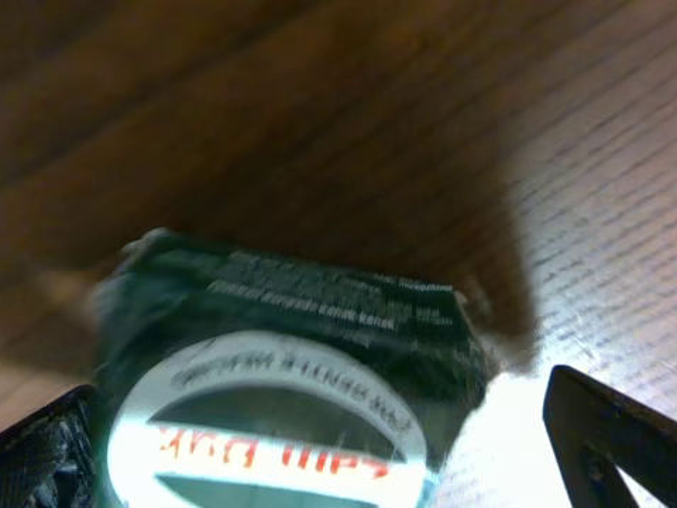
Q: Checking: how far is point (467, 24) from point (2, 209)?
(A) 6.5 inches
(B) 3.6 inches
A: (B)
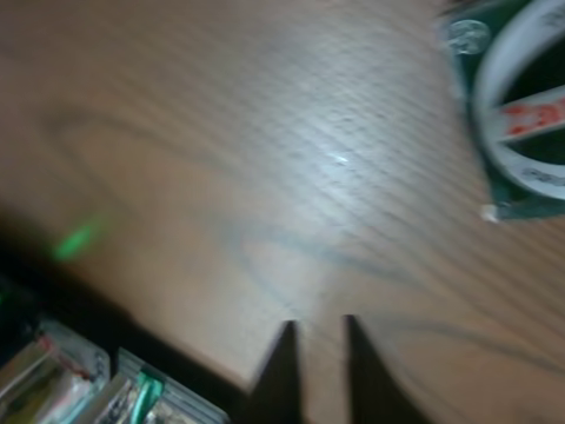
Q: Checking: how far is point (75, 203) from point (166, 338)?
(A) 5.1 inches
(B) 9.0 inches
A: (A)
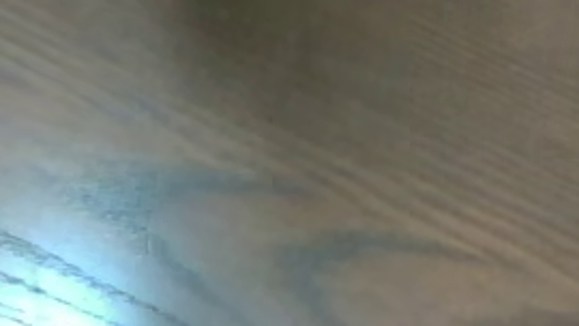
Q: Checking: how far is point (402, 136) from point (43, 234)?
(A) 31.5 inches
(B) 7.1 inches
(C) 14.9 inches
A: (B)
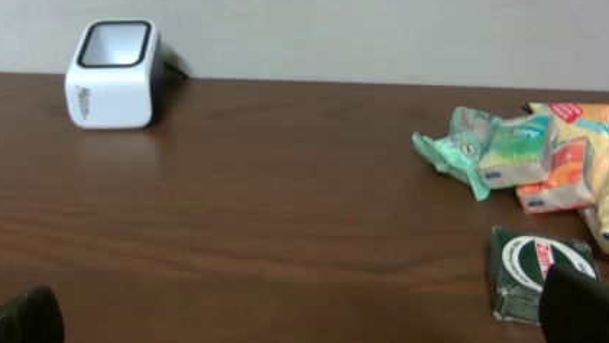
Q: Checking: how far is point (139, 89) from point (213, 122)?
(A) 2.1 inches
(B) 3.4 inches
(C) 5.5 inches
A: (B)
